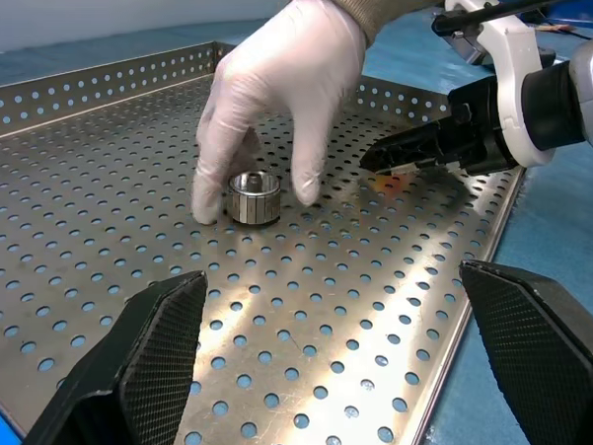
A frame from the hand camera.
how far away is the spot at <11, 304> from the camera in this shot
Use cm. Around 19.0 cm.
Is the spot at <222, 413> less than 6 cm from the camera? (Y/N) N.
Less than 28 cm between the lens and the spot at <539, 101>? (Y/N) Y.
